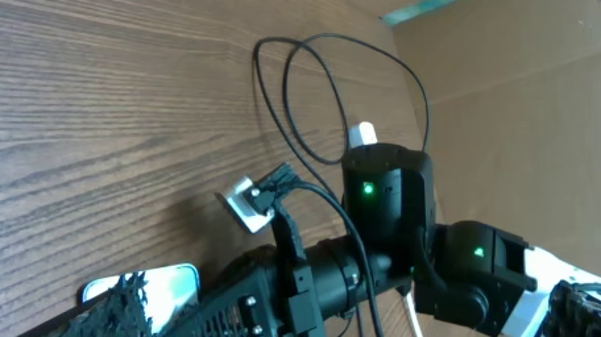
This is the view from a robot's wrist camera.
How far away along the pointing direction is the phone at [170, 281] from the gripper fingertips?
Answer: 17.3 centimeters.
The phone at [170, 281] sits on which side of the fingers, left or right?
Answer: Left.
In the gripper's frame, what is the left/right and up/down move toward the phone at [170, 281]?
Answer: 13.4 centimeters to the left / 15.0 centimeters down.
